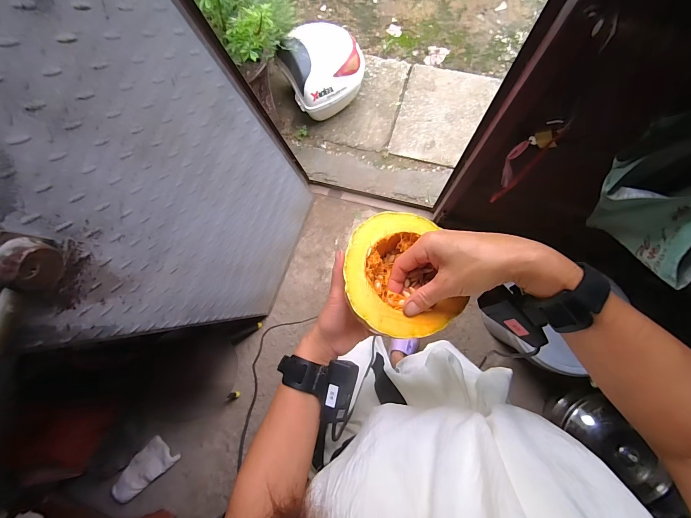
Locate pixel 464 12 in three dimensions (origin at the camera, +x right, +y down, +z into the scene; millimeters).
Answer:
(665, -1377, 1755)

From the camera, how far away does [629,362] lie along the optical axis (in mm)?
244

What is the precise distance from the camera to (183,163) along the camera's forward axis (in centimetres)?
62.8

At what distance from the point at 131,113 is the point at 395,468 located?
593 millimetres

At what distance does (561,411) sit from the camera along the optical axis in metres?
1.094

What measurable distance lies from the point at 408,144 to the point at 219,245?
1.069 meters

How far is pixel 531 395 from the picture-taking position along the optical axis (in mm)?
1313

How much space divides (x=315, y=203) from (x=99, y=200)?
1074 millimetres

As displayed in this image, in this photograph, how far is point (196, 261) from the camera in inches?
30.84

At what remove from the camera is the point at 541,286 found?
26.3 cm

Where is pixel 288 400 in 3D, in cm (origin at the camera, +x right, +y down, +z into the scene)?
(-6.9, 17.0, 37.8)

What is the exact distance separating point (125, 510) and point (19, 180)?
167.1 cm

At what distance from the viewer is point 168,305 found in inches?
28.98

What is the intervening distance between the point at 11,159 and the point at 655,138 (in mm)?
930

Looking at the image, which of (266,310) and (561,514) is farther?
(266,310)

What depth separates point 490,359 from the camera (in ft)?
4.507

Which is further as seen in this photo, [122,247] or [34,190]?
[122,247]

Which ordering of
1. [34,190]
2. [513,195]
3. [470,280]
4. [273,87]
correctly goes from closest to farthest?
1. [470,280]
2. [34,190]
3. [513,195]
4. [273,87]

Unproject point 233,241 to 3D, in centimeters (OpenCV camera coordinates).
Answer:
(-32.9, -5.0, 92.1)

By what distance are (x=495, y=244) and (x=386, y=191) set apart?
3.956 feet

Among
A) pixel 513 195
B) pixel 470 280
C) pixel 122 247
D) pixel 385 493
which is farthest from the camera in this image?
pixel 513 195

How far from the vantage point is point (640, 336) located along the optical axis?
235mm
